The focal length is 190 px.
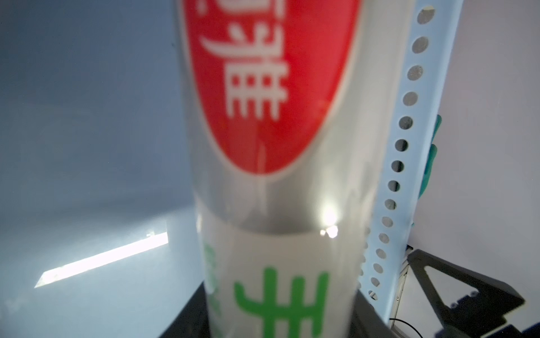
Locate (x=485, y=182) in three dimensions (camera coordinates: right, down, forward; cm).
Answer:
(44.5, 3.1, 39.0)

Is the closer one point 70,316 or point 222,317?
point 222,317

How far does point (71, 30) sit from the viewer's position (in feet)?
0.258

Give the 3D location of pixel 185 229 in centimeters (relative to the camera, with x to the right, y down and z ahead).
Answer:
(-5.7, 4.0, 12.8)

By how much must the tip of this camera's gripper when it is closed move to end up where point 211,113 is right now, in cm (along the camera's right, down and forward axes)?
(-1.7, -6.4, -4.3)

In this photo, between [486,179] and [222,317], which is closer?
[222,317]

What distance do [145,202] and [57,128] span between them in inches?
1.92

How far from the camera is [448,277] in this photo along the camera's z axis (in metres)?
0.164

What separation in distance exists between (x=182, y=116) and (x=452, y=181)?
22.42 inches

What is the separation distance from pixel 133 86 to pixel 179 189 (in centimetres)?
5.8

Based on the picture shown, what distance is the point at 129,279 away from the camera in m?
0.114

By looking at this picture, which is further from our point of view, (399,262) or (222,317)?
(399,262)

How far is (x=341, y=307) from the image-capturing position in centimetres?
6.4

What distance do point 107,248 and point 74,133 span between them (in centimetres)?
5.9

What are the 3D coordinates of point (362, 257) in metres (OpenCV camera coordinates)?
(0.082, 0.076, 0.169)

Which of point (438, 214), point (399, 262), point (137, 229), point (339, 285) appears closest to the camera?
point (339, 285)

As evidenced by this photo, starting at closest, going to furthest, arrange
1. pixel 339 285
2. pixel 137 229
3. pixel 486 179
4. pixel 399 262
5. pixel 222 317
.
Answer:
pixel 222 317
pixel 339 285
pixel 137 229
pixel 399 262
pixel 486 179

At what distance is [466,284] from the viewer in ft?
0.514

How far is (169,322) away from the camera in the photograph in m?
0.136

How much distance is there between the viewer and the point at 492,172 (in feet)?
1.251

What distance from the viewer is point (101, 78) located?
0.087 m

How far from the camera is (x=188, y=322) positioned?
0.202 ft

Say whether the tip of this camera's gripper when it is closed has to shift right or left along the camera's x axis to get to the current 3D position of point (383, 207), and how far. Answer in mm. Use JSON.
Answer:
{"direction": "right", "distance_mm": 87}

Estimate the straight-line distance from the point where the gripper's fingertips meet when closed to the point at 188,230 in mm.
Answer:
66

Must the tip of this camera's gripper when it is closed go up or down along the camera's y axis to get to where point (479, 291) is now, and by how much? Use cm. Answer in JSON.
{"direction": "down", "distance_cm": 4.3}

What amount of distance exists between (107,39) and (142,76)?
1.8 cm

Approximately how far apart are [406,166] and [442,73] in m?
0.055
